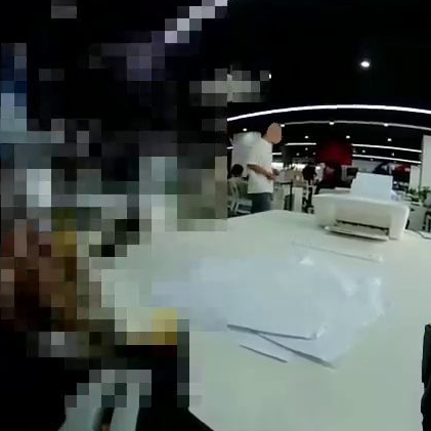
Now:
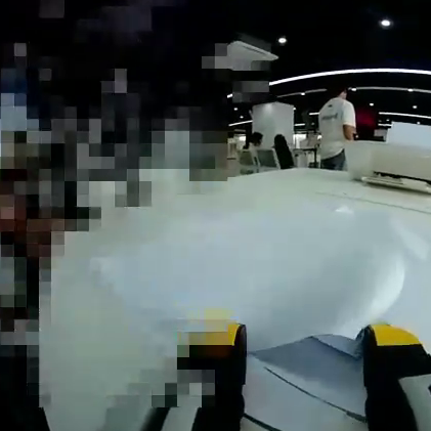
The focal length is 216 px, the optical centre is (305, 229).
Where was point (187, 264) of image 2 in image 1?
[216, 297]
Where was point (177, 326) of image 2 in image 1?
[224, 326]
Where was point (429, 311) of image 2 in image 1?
[339, 321]
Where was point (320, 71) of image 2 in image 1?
[300, 105]
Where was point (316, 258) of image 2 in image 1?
[286, 294]
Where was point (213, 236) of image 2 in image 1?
[225, 279]
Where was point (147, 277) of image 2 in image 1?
[195, 304]
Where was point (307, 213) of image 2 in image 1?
[281, 263]
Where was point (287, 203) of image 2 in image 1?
[267, 253]
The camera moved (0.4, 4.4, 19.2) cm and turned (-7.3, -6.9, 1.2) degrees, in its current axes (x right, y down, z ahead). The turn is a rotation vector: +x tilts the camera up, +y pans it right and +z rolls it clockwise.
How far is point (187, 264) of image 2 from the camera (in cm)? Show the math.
In image 1: (216, 297)
Lens distortion: too large to triangulate
Depth by eye ≈ 19.0 cm
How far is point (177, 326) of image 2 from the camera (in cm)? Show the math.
In image 1: (224, 326)
Lens distortion: too large to triangulate
Depth by eye ≈ 11.4 cm
